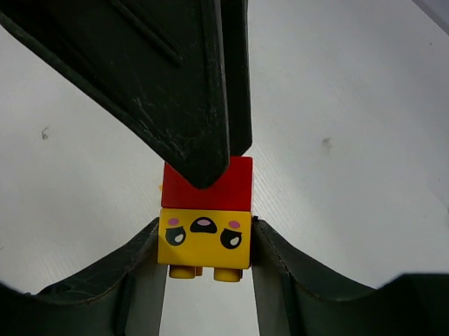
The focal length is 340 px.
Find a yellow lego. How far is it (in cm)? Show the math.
Position in the image: (198, 239)
Edges: (159, 243), (249, 247)
Apparent size = √((249 - 159)² + (247 - 243)²) = 90 px
Physical size ≈ 3.1 cm
Depth = focal length · physical size / apparent size = 340 · 3.1 / 90 = 11.7 cm
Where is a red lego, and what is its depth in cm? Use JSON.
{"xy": [230, 194], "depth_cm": 11.8}
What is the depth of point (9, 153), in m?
0.424
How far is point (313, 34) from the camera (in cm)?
48.6
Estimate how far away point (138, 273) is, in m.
0.088
